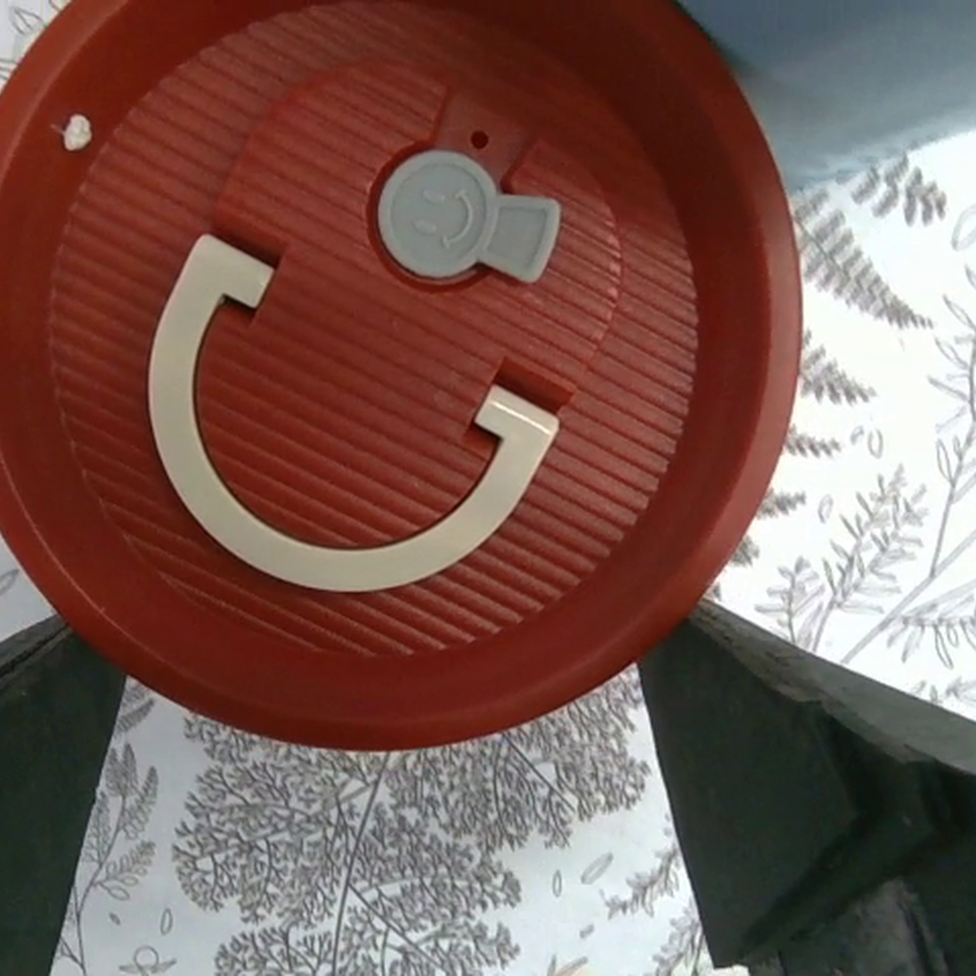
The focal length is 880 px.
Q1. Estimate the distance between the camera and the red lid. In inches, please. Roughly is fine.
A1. 4in

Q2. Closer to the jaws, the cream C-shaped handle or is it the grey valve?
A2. the cream C-shaped handle

